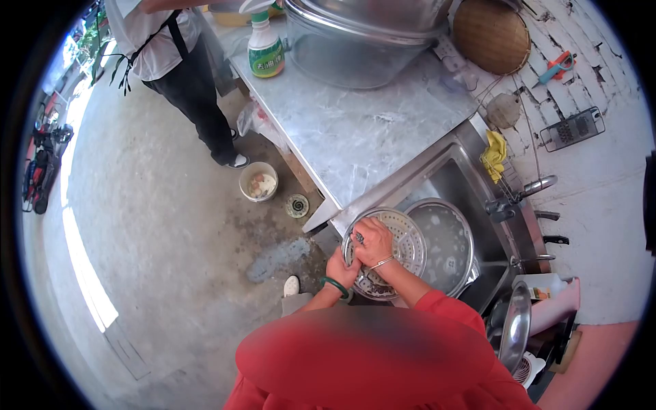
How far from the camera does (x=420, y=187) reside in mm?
782

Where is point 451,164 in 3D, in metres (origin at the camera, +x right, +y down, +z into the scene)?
(0.415, -0.148, 0.703)

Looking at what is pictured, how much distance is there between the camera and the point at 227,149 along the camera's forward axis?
1.024m

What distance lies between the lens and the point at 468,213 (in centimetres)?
79.8

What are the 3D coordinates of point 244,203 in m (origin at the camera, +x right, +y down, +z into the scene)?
(-0.608, -0.004, 1.211)

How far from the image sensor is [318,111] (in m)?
0.384

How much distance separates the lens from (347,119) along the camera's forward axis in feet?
1.297

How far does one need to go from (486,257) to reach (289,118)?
987 mm

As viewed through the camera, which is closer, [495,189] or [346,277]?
[346,277]

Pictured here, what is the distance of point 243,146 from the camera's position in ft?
4.044

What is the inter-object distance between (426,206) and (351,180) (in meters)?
0.430

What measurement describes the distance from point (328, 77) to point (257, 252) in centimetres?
106.9

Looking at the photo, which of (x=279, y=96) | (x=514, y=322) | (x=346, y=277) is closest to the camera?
(x=279, y=96)

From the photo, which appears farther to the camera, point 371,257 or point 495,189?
point 495,189

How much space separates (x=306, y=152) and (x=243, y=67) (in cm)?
27.6

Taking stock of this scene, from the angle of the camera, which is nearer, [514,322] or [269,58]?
[269,58]

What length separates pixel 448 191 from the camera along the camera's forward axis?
797 millimetres

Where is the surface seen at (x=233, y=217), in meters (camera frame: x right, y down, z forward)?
(-0.671, 0.083, 1.181)

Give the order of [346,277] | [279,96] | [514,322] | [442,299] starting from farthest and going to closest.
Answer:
1. [514,322]
2. [346,277]
3. [279,96]
4. [442,299]

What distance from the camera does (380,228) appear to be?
444 mm

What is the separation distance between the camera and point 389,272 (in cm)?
40.3

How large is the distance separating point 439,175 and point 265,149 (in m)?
1.056

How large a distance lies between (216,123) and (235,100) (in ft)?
1.969
